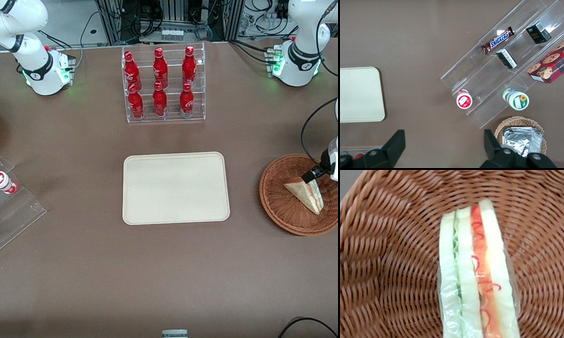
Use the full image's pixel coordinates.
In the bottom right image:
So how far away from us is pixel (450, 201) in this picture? 10.9 inches or so.
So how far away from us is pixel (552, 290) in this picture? 10.5 inches or so.
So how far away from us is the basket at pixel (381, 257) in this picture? 11.2 inches or so.
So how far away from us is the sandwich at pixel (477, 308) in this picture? 7.4 inches or so.
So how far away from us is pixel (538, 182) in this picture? 10.4 inches or so.
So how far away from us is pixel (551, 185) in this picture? 10.3 inches or so.
